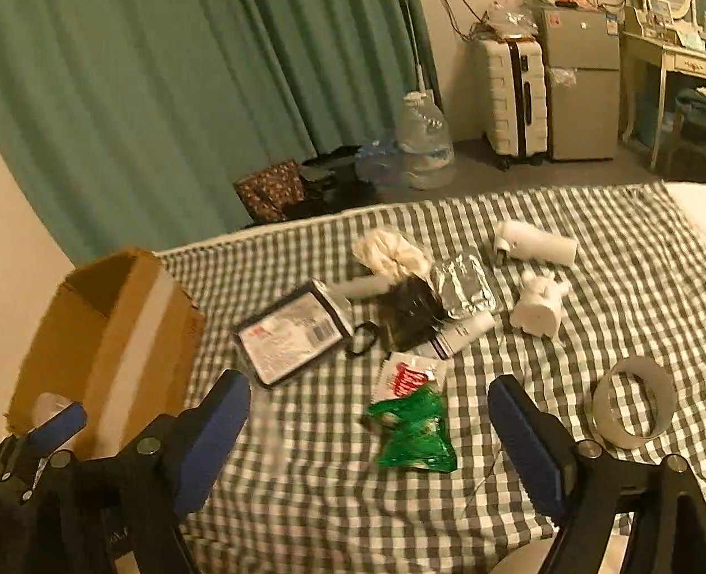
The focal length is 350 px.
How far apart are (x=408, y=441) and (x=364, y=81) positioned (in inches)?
73.32

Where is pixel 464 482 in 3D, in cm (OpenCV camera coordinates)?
(8.4, 15.2, 22.6)

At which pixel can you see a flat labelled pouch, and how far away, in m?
[291, 340], 0.352 m

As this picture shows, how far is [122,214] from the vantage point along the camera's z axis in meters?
0.82

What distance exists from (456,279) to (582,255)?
0.499 feet

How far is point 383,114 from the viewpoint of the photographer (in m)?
1.77

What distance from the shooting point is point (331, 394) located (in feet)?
1.05

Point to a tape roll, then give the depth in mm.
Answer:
[635, 401], 212 mm

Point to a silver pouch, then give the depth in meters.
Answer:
[463, 284], 0.355 meters

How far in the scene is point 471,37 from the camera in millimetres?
1252

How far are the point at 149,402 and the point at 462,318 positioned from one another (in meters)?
0.34

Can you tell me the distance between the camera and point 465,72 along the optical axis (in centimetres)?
145.5

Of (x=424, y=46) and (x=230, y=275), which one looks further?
(x=424, y=46)

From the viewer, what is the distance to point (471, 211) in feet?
1.38

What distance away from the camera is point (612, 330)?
25.7cm

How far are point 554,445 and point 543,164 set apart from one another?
169.6 centimetres

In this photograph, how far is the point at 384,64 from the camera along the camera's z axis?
1542 millimetres

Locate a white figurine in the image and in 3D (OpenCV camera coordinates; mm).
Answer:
(539, 307), at (163, 19, 273)

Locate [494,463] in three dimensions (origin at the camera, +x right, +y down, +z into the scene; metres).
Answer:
(0.108, 0.139, 0.229)

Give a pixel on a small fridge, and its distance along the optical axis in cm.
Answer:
[584, 91], 106.5 cm

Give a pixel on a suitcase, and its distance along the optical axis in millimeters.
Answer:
[516, 101], 1203 millimeters

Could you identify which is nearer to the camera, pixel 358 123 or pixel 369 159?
pixel 369 159

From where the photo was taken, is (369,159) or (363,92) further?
(363,92)
